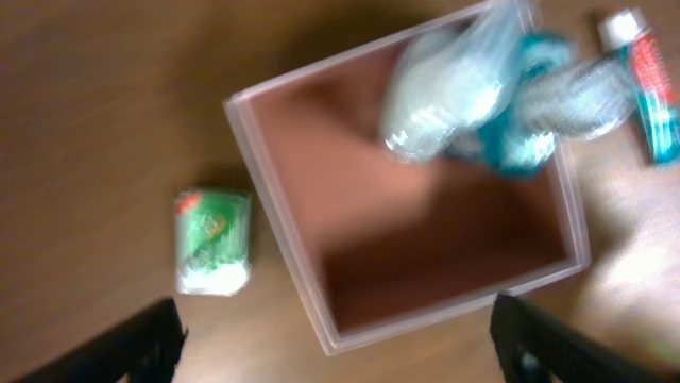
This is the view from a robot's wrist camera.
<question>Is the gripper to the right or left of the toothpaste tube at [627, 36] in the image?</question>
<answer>left</answer>
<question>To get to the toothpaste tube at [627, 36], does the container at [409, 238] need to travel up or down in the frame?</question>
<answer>up</answer>
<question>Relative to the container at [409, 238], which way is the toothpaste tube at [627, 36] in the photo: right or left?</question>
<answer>right</answer>
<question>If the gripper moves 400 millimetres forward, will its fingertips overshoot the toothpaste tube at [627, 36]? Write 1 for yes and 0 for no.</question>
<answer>1</answer>
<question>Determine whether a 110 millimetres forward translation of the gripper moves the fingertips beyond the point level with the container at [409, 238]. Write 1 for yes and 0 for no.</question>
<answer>0</answer>
